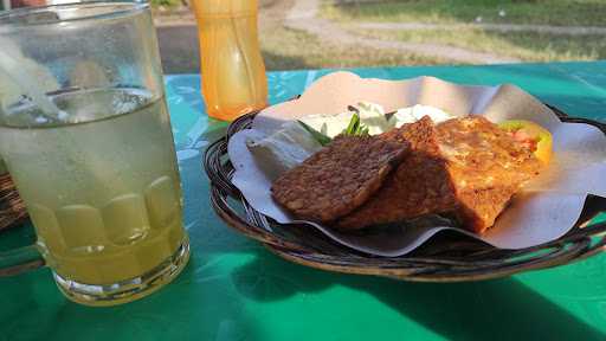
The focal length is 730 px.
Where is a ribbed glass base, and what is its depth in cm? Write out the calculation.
Pixel: (126, 285)
Edges: (68, 297), (186, 263)
Apparent span = sqrt((186 - 68)^2 + (297 - 263)^2) = 123 px
Actual span ≈ 6.0 cm
Distance = focal length * actual span / apparent span = 730 * 6.0 / 123 = 35.6 cm
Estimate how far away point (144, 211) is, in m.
0.354
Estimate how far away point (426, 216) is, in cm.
37.2
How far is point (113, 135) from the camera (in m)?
0.335
